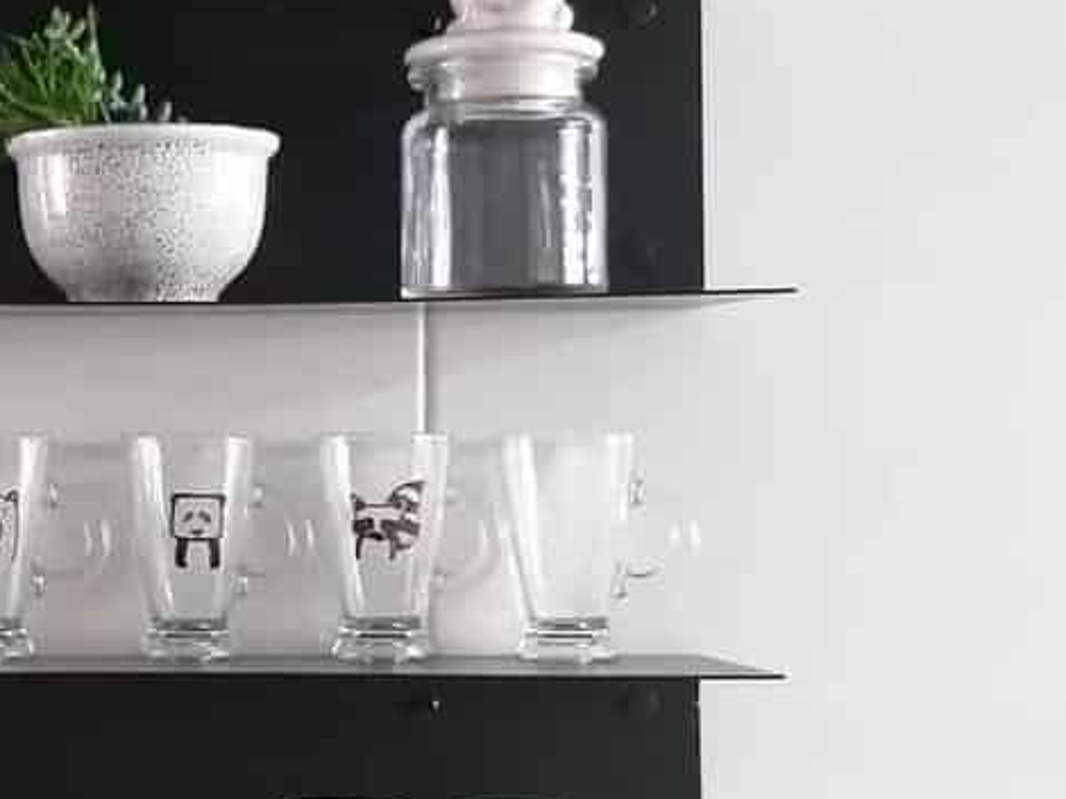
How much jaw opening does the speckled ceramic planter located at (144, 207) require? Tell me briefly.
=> Approximately 0.12 meters.
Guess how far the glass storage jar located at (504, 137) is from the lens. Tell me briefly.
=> Close to 1.50 meters.
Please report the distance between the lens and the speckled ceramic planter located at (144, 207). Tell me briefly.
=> Its depth is about 1.47 meters.
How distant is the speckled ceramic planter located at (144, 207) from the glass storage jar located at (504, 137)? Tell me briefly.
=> I'd say 0.19 meters.
